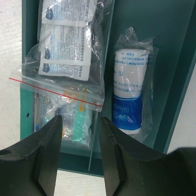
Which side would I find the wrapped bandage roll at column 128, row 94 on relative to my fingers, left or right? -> right
